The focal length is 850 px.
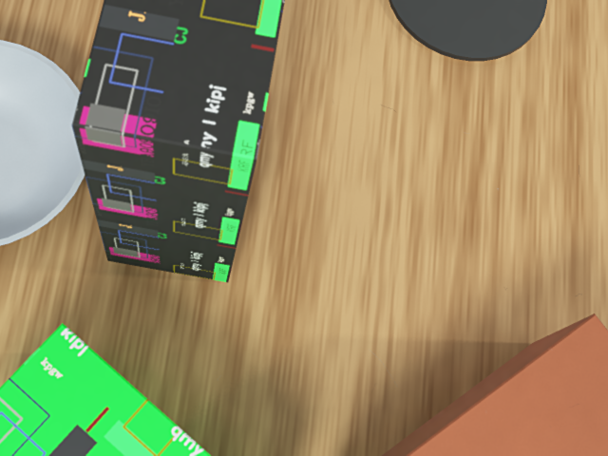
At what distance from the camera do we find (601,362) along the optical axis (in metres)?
0.38

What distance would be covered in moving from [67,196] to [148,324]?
0.250 feet

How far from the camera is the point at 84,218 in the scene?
443 mm

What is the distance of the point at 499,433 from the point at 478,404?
15 millimetres

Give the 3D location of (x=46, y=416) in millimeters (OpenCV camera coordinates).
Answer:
(-103, 76, 338)

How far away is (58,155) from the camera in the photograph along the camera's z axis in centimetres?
44.3

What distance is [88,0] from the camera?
48.4 cm

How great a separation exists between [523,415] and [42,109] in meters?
0.28

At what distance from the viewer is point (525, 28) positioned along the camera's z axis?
51.5cm

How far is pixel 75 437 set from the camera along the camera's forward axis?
0.34 metres

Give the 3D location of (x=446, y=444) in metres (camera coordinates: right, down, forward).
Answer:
(0.060, 0.090, 0.361)

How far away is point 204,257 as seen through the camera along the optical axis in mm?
407

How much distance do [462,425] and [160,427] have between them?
0.415 ft

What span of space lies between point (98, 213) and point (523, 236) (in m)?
0.24

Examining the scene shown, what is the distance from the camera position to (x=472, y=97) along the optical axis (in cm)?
49.9

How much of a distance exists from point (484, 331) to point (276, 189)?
0.13m

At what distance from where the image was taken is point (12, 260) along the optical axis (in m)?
0.43

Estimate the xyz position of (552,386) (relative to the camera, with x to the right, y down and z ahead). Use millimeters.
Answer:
(107, 69, 375)
